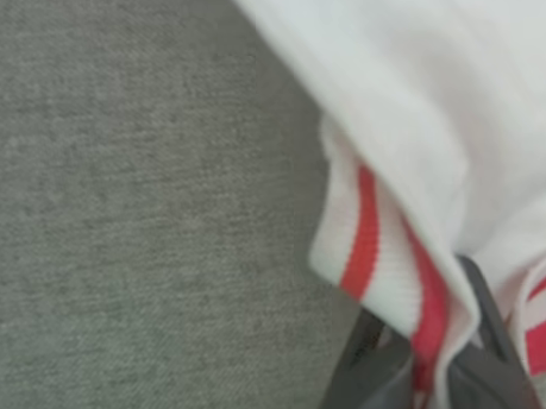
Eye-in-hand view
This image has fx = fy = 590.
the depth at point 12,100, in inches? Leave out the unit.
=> 4.8
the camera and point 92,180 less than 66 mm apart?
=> no
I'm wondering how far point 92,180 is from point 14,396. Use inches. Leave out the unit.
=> 1.7
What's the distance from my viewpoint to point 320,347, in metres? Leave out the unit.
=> 0.121
